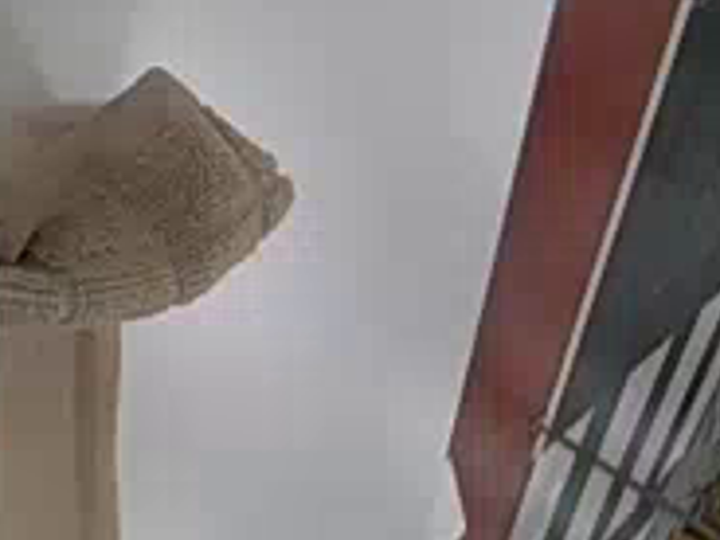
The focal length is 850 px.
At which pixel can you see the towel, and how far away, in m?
[154, 209], 0.290 m

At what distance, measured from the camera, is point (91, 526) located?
0.408 m

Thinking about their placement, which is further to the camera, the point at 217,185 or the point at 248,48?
the point at 248,48

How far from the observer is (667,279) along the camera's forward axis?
4406mm

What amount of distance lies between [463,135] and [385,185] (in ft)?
0.243

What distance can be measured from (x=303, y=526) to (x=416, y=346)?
15.3 centimetres

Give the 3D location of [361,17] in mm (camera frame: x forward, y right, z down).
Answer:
(406, 0, -119)

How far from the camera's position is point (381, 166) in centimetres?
47.5

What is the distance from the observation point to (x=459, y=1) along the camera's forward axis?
46.1 centimetres

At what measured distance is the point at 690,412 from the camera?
635.0 cm

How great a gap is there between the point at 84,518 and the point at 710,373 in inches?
254.59

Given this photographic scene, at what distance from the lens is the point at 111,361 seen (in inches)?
14.62

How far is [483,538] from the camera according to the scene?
4261 millimetres

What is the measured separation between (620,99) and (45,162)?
296.5 centimetres

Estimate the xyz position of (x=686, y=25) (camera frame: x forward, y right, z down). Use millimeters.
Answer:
(3134, 1145, -865)

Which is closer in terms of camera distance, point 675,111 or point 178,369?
point 178,369

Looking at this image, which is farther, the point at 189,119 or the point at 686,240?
the point at 686,240

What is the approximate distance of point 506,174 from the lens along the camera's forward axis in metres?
0.598
